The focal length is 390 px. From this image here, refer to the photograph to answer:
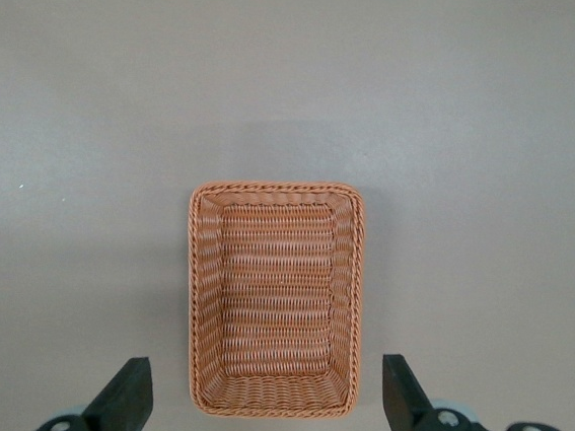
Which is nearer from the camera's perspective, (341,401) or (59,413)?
(341,401)

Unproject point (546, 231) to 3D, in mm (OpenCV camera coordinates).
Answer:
(395, 25, 588)

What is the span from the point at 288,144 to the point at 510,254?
380mm

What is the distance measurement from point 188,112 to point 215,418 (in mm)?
486

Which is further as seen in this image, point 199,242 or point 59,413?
point 59,413

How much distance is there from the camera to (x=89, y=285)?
626mm

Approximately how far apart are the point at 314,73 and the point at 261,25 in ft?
0.350

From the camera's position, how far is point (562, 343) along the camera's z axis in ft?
1.967

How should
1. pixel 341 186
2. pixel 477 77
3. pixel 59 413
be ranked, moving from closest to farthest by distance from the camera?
pixel 341 186, pixel 477 77, pixel 59 413

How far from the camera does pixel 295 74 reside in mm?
588

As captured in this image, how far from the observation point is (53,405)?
24.97 inches

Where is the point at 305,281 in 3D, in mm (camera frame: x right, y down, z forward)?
(28, 102, 605)

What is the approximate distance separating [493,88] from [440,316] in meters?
0.355

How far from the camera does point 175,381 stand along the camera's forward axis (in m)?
0.628

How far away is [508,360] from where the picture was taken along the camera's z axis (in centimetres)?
60.5

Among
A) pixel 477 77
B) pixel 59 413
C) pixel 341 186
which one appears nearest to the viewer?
pixel 341 186

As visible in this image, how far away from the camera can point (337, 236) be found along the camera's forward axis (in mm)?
590

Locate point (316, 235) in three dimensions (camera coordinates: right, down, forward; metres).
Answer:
(0.045, 0.031, 0.600)

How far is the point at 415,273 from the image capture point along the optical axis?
23.77 inches

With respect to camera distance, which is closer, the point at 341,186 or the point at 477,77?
the point at 341,186

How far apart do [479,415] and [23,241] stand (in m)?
0.777

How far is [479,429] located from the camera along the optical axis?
102 millimetres
